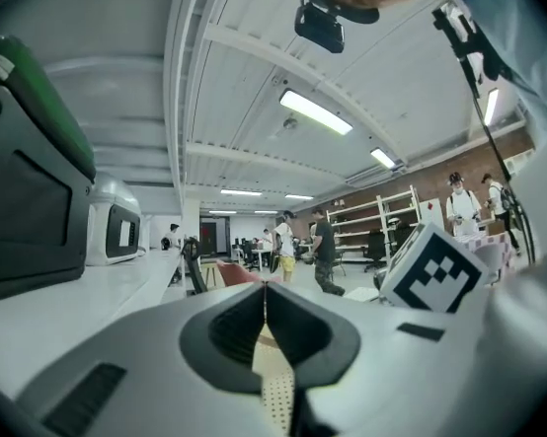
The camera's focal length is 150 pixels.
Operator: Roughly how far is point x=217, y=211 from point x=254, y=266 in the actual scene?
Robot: About 2.31 m.
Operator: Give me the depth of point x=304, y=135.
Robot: About 2.44 m.
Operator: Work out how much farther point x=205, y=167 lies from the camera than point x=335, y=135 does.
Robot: About 0.67 m.
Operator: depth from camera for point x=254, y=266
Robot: About 5.15 m.
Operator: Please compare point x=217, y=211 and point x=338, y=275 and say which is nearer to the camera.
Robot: Point x=338, y=275.
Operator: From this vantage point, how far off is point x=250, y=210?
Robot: About 5.13 m.
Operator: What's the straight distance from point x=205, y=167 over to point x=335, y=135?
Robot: About 2.84 m.
